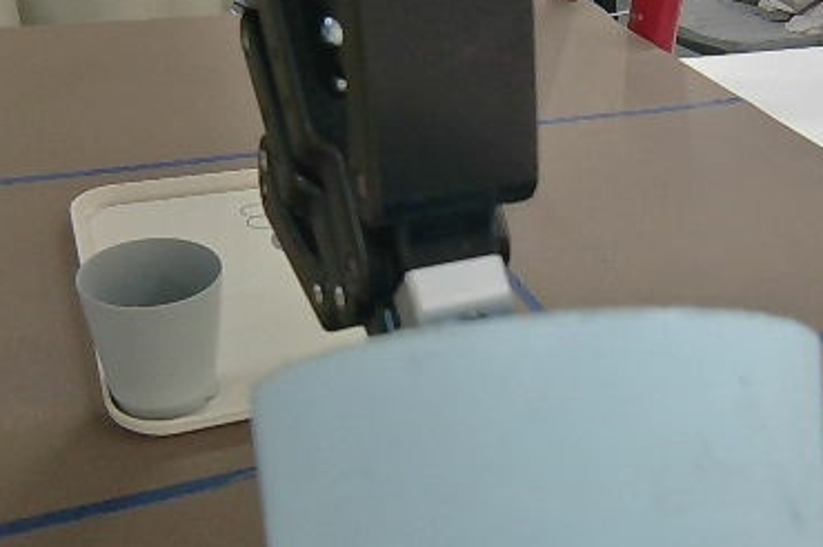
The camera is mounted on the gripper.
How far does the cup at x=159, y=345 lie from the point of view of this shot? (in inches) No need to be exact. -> About 22 in.
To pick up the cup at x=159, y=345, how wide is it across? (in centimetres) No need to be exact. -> About 7 cm.
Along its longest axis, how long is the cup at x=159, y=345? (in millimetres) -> About 101 mm.
